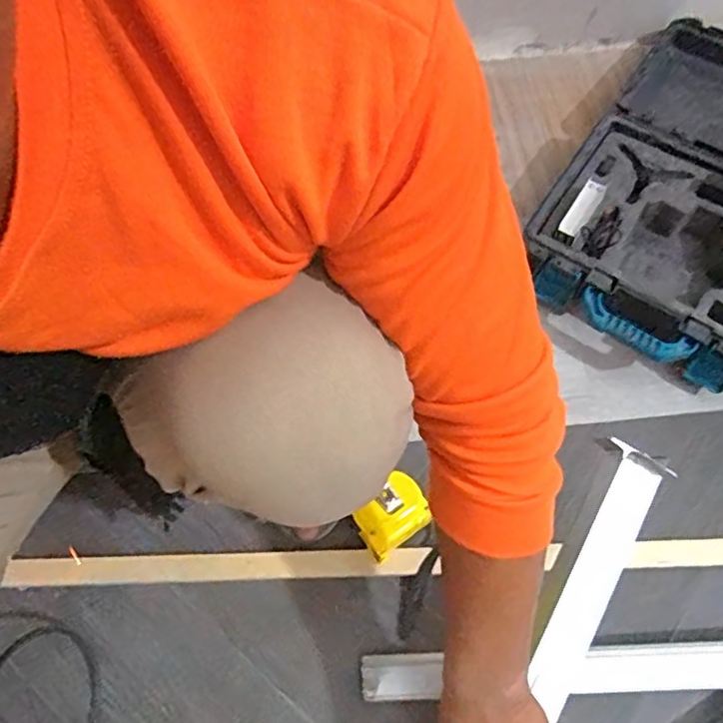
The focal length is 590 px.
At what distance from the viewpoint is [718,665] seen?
1.777ft

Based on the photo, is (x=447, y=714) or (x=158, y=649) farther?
(x=158, y=649)

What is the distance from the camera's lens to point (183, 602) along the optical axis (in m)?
0.61

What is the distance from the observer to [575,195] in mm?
751

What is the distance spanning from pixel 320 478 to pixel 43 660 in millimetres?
484

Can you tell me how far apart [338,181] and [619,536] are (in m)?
0.46

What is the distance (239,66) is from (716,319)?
64.6cm

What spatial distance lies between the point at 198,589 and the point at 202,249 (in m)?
0.48

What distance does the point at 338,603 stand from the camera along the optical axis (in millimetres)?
617

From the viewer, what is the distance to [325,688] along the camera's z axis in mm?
583

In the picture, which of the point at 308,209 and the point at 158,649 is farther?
the point at 158,649

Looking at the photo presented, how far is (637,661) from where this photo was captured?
541mm

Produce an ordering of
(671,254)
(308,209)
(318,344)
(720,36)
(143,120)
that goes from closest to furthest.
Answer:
(143,120) < (308,209) < (318,344) < (671,254) < (720,36)

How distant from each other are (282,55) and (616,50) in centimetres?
88.9

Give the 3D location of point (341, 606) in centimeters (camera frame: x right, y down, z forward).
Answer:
(-2.1, 25.7, 61.5)

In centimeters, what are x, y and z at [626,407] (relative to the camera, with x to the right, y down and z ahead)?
(31.3, 5.5, 69.2)

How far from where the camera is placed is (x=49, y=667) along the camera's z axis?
58.3 cm

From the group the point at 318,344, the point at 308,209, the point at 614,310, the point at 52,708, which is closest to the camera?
the point at 308,209

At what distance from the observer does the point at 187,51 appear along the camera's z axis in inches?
7.45

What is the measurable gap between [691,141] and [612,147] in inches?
3.64

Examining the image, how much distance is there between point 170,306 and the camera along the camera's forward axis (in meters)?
0.25

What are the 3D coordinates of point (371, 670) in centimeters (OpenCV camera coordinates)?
(1.0, 30.0, 56.9)
